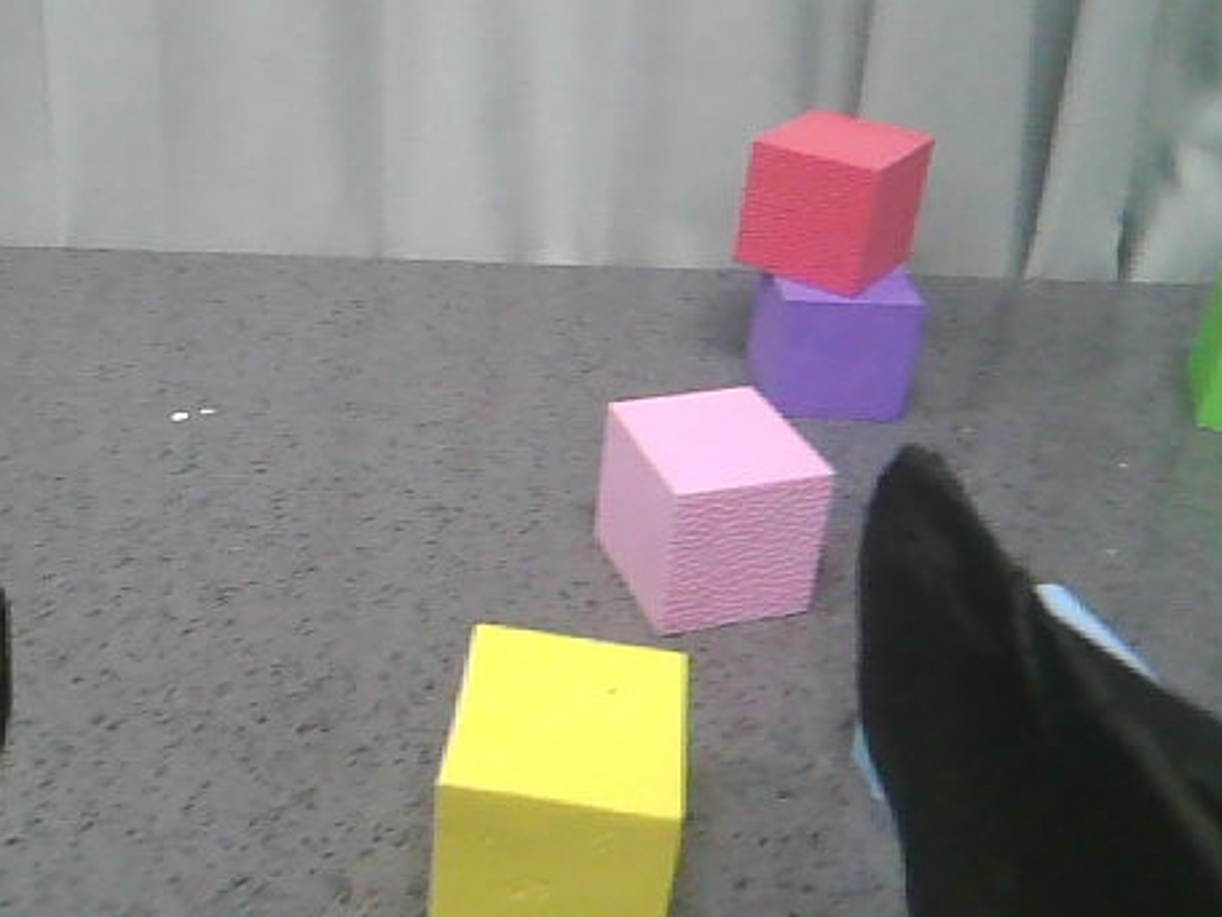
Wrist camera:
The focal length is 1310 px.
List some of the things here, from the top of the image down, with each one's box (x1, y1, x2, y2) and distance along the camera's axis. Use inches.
1. red block: [734, 110, 933, 295], 22.5 in
2. purple block: [748, 265, 927, 421], 23.3 in
3. pink block: [595, 386, 833, 633], 17.6 in

